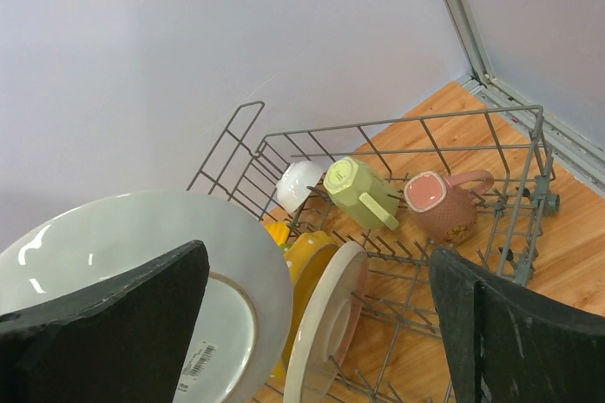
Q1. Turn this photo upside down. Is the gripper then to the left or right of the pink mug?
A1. Right

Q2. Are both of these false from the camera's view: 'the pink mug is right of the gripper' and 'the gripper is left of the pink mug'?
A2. No

